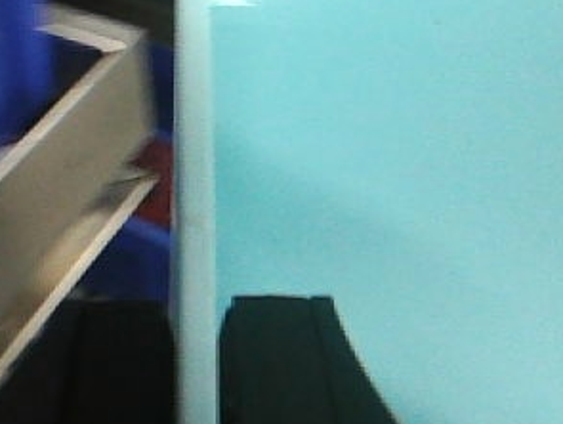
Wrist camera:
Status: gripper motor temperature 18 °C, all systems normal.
Distance from camera: which is greater, the spot at pixel (506, 153) or pixel (27, 2)?
That's pixel (27, 2).
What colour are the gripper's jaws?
The gripper's jaws are black or very dark.
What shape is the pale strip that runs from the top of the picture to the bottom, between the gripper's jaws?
It is a long, straight, narrow strip.
Camera-to-pixel (50, 373) range?
0.090 m or so.
what is distance of pixel (481, 96) to the camera
The camera is 0.208 m from pixel (481, 96).
From the camera, how far is pixel (48, 58)?
Estimated at 0.425 m.
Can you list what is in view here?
There are two gripper jaws, a big smooth panel with a pale edge, some slanted beige pieces, and blurry blue and red areas behind them.
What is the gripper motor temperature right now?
The gripper motor temperature is 18 °C.
